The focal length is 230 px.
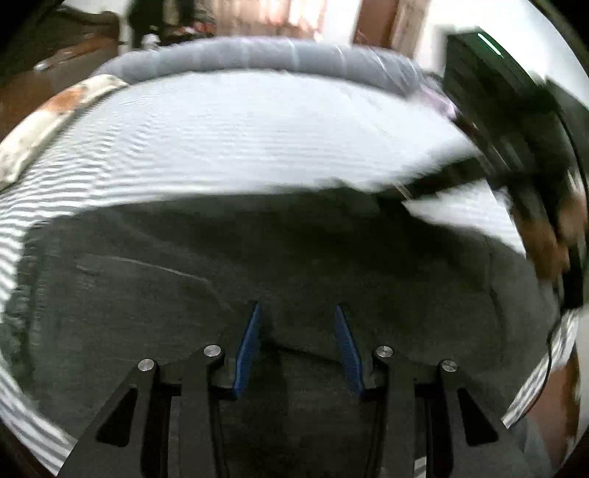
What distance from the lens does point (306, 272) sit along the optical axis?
14.5 centimetres

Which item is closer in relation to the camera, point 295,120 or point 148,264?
point 148,264

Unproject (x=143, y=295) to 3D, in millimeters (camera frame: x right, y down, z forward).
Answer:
(-93, 29, 114)

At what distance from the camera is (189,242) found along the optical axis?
0.14 metres

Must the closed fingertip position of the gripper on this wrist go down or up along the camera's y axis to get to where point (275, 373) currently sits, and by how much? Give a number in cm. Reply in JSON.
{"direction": "down", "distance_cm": 2.9}

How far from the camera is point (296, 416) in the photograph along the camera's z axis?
0.297ft

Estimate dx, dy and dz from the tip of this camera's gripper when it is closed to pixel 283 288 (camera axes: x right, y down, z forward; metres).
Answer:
(-0.007, -0.011, 0.005)

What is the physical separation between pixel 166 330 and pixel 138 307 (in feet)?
0.08

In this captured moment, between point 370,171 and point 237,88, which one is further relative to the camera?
point 237,88

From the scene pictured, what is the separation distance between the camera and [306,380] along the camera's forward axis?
104 millimetres

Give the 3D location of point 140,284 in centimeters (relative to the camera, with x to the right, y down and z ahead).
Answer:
(-9.8, 2.3, 11.8)

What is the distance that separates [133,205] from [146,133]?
186mm

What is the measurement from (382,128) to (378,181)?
0.22 meters

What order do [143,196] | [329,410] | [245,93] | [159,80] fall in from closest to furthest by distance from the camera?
1. [329,410]
2. [143,196]
3. [245,93]
4. [159,80]

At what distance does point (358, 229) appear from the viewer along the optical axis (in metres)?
0.18

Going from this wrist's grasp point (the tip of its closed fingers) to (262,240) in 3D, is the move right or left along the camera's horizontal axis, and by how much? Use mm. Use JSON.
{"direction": "left", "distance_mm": 22}

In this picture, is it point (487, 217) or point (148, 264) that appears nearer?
point (148, 264)

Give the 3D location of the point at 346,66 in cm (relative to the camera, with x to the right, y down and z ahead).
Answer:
(20.4, -73.4, 67.4)

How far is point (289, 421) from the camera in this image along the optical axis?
88 mm

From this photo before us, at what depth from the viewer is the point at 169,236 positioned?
0.14 meters

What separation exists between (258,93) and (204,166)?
328mm

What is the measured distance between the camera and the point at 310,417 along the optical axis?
0.298ft

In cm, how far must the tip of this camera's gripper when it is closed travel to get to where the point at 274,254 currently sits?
3.8

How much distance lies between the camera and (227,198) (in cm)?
19.0

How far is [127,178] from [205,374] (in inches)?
9.61

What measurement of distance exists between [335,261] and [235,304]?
0.07 metres

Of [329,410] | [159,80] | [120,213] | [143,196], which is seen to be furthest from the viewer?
[159,80]
